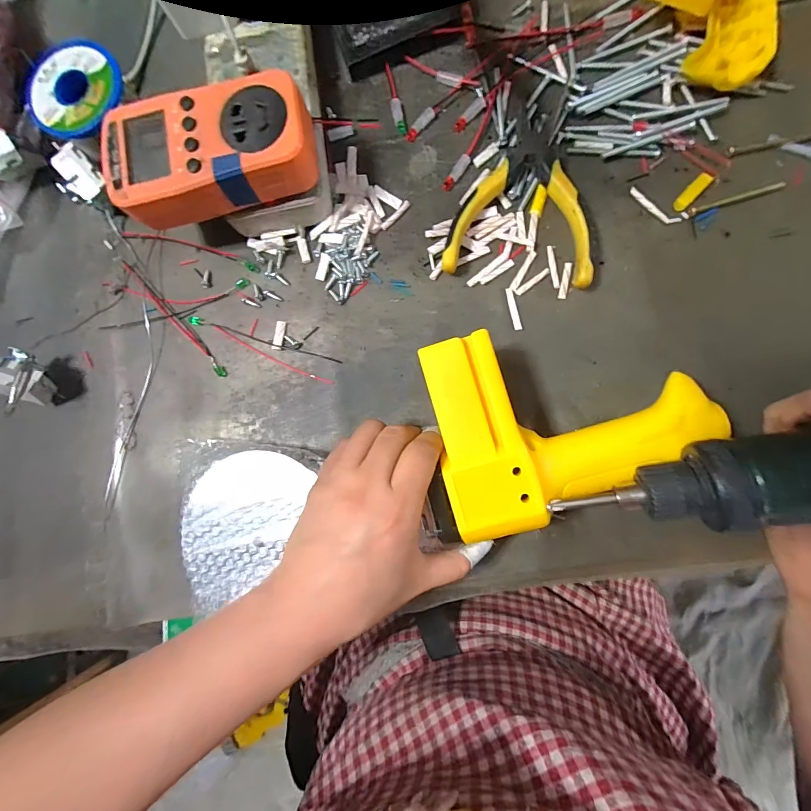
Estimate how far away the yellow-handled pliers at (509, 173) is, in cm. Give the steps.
Edges: (518, 110), (584, 289)
Physical span across the view ≈ 13.2 cm
Apparent span = √((584 − 518)² + (289 − 110)²) = 191 px
Focal length ≈ 370 px
Distance from the camera = focal length × physical span ÷ apparent span = 370 × 13.2 ÷ 191 = 25.6 cm
